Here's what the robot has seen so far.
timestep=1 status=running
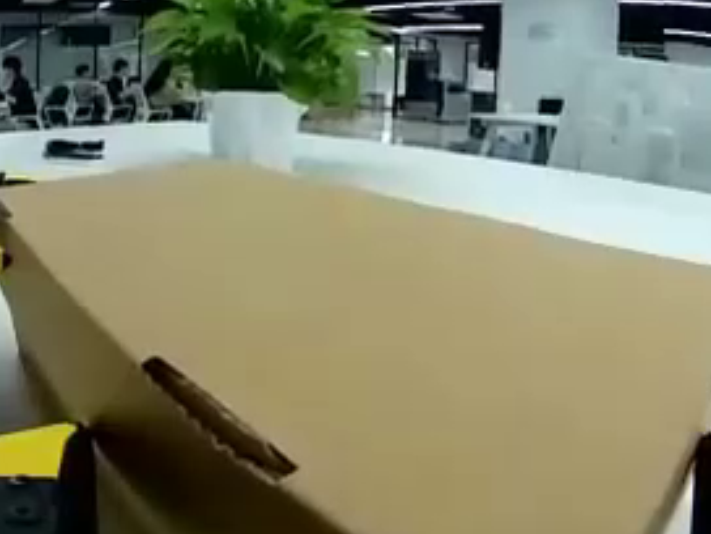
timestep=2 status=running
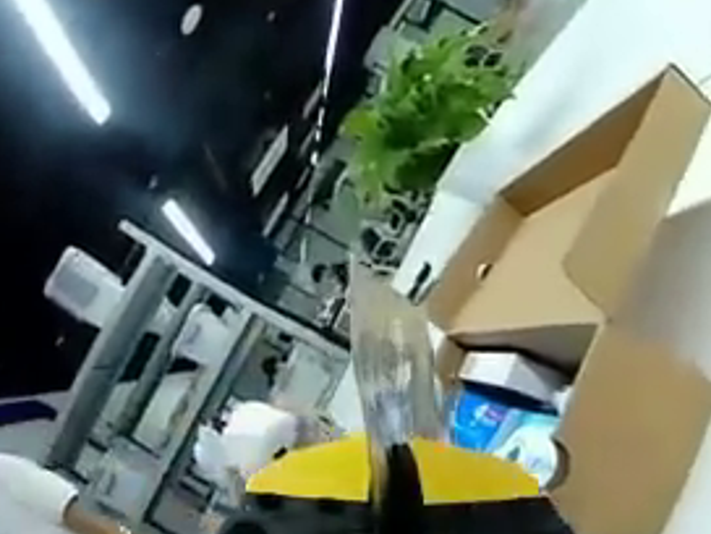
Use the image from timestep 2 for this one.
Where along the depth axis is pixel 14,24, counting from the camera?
198.5 centimetres.
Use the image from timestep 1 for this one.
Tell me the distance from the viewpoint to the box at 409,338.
11.9 centimetres.
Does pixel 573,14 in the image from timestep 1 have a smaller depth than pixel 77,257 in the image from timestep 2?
Nope.
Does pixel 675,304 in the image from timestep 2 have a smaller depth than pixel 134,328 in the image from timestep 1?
Nope.
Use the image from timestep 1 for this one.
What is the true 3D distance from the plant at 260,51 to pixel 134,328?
67.2 centimetres.
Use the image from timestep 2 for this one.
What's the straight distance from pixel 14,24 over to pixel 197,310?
165.3 centimetres.
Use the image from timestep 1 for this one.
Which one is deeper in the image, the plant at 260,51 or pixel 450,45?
Pixel 450,45.
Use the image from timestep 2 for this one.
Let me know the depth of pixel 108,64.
278.2 centimetres.
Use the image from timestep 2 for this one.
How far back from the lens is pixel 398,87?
87.2 centimetres.
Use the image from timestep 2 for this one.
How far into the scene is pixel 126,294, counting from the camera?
241.8 centimetres.
